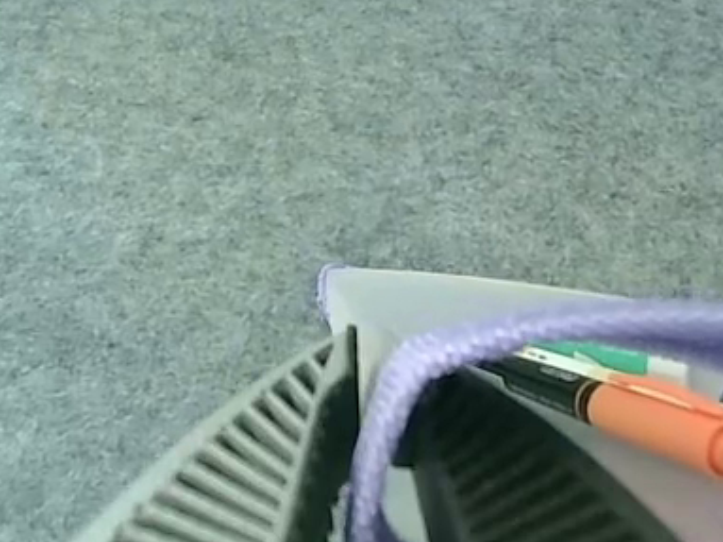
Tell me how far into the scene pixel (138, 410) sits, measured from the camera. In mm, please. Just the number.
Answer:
294
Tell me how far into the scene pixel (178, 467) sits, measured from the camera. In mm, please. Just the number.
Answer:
106
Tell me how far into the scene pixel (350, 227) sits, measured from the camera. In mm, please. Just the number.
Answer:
327
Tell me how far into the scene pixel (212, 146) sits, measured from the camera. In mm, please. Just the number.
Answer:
346
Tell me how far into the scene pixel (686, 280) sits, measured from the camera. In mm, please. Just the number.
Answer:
314
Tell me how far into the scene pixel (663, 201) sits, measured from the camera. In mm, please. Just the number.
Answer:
331
